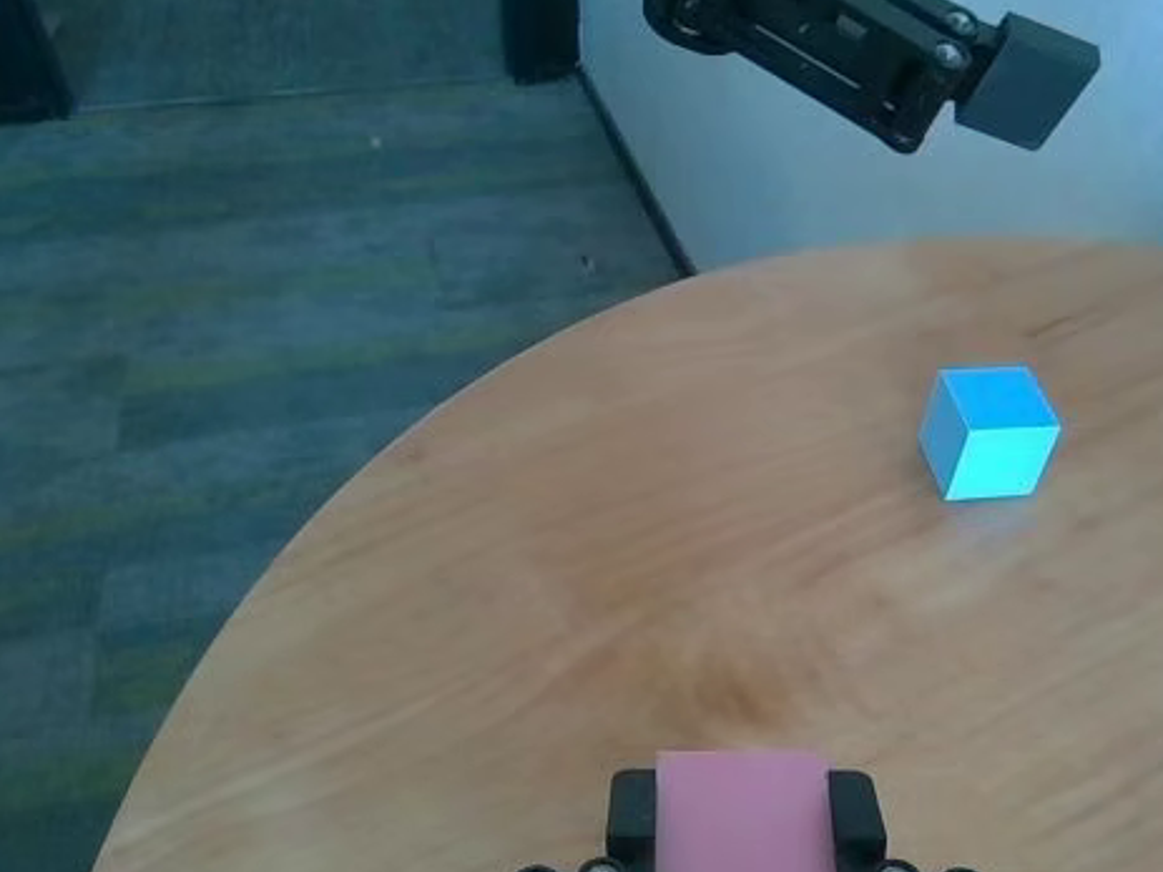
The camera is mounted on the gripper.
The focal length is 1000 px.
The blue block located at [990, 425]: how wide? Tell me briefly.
About 4.4 cm.
